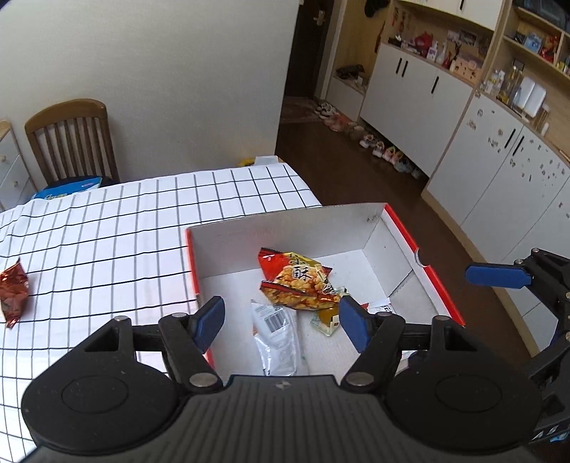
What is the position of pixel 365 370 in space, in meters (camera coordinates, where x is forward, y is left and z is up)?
(0.062, -0.022, -0.035)

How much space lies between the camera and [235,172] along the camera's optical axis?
1.742ft

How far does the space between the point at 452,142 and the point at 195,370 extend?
6.468 feet

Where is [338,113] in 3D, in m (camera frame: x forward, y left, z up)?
(2.491, -0.585, 1.272)

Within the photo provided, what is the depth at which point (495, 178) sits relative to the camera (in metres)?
1.233

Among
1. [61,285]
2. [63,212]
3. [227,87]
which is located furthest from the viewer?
[227,87]

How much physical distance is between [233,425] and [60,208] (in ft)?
1.882

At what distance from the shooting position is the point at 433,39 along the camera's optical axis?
1.512 metres

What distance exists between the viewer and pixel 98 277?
13.08 inches

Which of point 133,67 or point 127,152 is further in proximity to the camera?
point 127,152

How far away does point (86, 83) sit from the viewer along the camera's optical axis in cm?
69.6

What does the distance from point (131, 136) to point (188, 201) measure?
0.800 meters

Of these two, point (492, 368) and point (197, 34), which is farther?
point (197, 34)

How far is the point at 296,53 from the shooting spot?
91.23 inches

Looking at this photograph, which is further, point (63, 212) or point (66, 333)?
point (63, 212)

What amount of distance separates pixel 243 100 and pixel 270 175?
734 millimetres

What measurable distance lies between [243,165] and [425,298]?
1176mm

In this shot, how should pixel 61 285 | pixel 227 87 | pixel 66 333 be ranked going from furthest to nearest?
pixel 227 87
pixel 61 285
pixel 66 333

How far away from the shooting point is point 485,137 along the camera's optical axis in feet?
4.012

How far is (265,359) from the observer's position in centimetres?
29.7

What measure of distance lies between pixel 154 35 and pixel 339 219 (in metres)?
0.972

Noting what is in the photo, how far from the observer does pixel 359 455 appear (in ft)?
0.115

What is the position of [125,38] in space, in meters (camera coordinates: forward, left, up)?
(0.647, 0.577, 0.735)
